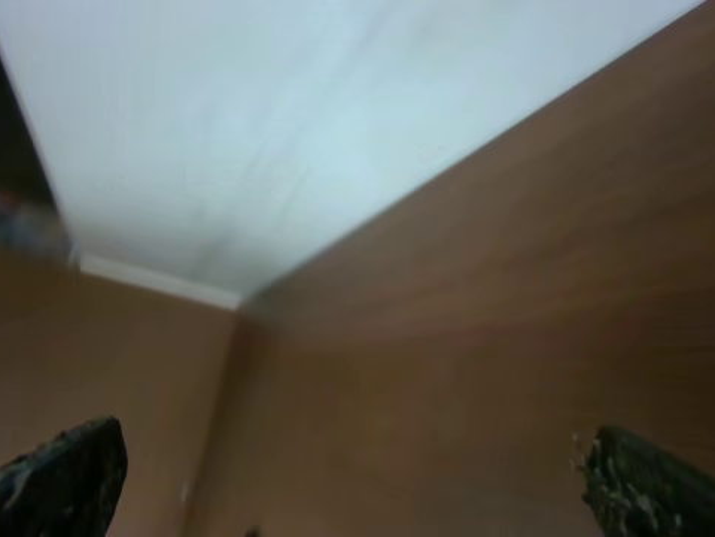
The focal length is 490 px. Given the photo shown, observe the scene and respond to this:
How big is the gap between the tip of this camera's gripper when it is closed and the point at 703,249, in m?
0.181

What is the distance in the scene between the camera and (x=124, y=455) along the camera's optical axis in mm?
96

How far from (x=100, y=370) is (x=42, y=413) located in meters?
0.129

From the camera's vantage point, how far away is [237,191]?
560 mm

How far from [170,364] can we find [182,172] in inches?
26.86

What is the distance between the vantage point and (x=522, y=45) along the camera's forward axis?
291mm

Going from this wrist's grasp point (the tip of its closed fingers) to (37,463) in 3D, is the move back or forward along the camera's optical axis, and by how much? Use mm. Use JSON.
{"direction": "back", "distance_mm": 24}

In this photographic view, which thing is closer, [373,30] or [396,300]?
[373,30]

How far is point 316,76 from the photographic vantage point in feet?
1.146

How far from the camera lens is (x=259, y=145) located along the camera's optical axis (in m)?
0.456

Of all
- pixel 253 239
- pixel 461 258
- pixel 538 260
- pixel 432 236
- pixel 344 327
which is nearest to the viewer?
pixel 538 260

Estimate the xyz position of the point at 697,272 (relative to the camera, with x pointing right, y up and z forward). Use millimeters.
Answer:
(141, -2, 198)

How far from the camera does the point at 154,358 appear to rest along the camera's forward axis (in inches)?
42.62

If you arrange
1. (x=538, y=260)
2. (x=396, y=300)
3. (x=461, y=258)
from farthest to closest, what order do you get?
(x=396, y=300) → (x=461, y=258) → (x=538, y=260)

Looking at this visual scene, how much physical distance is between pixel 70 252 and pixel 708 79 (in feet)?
3.641

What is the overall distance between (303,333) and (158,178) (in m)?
0.266

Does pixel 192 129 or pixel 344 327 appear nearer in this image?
pixel 192 129

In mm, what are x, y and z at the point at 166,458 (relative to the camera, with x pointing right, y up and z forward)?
(-413, -411, 1044)

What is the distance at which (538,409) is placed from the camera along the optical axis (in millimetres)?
253

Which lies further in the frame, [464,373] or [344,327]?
[344,327]

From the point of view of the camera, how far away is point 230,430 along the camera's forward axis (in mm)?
881

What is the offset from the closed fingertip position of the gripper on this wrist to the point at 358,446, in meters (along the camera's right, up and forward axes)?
(0.000, -0.121, 0.327)

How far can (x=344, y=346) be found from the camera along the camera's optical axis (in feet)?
1.685

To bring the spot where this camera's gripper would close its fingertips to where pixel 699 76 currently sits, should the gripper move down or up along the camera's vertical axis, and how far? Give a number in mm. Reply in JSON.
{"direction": "up", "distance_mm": 125}

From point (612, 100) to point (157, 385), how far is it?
1.055 m

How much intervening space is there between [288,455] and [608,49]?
50.8 centimetres

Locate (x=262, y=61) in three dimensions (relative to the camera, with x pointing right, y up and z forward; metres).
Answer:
(-0.068, 0.149, 0.348)
